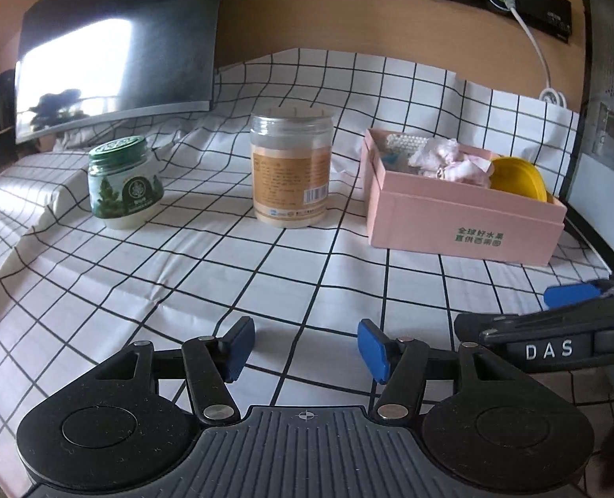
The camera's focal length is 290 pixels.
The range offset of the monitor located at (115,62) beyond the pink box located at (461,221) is 12.9 cm.
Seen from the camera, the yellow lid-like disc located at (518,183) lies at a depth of 23.7 cm.
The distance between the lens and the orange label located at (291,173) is 23.3 cm.
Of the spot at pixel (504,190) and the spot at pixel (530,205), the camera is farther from the spot at pixel (504,190).
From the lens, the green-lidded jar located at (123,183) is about 23.0 cm away.
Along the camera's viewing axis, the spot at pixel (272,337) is 16.0 cm out.
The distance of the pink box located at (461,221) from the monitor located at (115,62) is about 54.8 cm.
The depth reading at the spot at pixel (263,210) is 25.9 cm.
